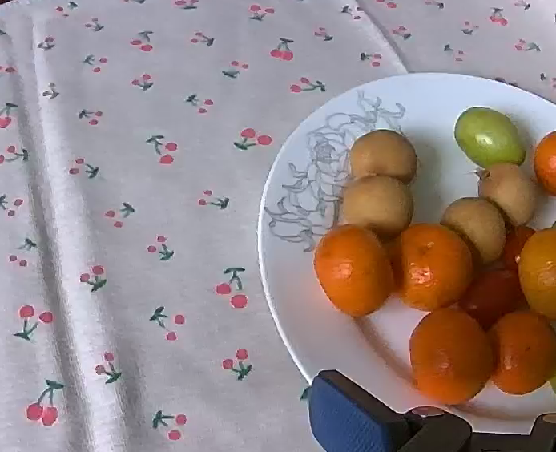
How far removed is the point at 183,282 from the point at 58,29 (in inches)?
7.22

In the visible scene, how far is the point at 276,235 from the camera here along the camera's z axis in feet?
0.777

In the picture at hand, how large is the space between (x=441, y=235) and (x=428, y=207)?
0.044 m

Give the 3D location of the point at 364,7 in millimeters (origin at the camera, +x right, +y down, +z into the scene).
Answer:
(57, -131, 346)

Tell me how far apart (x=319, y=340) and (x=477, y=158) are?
4.66 inches

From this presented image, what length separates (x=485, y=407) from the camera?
0.210 meters

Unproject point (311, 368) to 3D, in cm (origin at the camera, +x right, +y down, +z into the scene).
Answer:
(1.3, 4.9, 20.6)

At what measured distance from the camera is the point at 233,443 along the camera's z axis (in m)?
0.204

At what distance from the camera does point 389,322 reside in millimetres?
228

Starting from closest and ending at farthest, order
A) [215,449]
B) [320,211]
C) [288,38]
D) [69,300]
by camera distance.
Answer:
[215,449]
[69,300]
[320,211]
[288,38]

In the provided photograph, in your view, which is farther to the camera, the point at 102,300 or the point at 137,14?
the point at 137,14

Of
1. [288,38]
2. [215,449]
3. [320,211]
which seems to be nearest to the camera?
[215,449]

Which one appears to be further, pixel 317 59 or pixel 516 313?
pixel 317 59

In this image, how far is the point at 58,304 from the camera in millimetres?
228

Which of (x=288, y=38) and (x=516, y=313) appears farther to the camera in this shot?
(x=288, y=38)

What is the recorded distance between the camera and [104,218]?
0.829 ft

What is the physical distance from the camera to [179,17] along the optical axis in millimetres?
330

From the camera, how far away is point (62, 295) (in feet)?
0.756

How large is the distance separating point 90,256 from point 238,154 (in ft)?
0.276

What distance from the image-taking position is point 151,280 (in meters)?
0.238

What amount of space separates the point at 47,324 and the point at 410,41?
0.821 feet

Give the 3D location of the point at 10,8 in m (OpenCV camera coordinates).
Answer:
(-0.162, -0.138, 0.329)

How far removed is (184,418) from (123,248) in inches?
3.07
